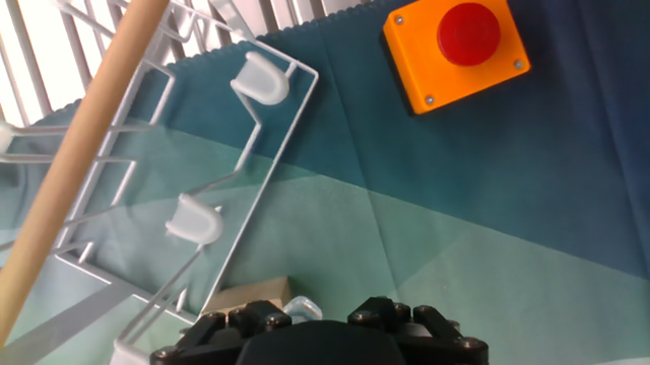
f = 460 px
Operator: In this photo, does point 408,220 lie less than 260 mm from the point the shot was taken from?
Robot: No
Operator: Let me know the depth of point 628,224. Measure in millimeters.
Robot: Roughly 387 mm
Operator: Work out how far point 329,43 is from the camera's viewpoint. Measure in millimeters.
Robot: Roughly 377 mm
